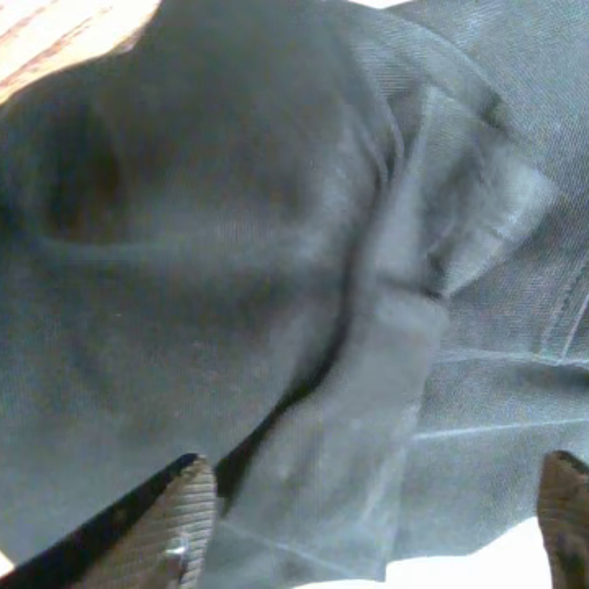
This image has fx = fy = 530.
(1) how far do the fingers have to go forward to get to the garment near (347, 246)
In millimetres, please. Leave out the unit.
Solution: 78
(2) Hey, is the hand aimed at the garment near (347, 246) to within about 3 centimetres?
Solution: Yes.
